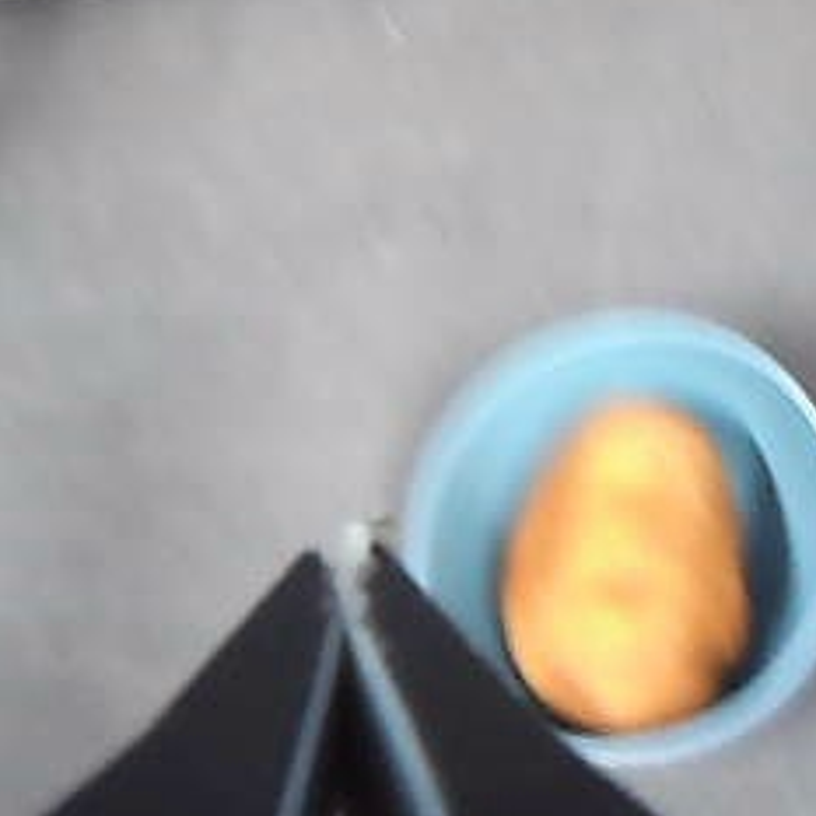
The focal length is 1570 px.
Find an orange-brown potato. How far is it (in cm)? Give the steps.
Position in the image: (621, 586)
Edge pixels: (625, 404), (625, 730)
Size in pixels = 730 - 404 = 326 px
True size ≈ 8.7 cm
Distance = focal length · true size / size in pixels = 1570 · 8.7 / 326 = 41.9 cm
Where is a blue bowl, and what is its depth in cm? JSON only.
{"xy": [495, 436], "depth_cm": 46.5}
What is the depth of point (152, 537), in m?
0.555
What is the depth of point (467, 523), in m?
0.462
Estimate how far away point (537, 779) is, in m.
0.091
